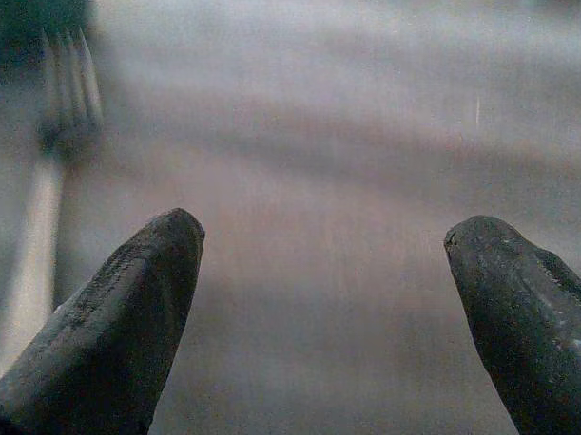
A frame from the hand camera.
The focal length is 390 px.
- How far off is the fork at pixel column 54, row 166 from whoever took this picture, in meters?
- 0.150 meters
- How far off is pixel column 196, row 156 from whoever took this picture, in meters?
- 0.158 meters
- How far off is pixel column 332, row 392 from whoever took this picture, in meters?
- 0.104 meters
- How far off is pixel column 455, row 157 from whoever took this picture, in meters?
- 0.163 meters
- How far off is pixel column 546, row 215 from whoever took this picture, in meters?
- 0.145 meters
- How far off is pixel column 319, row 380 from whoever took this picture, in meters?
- 0.106 meters
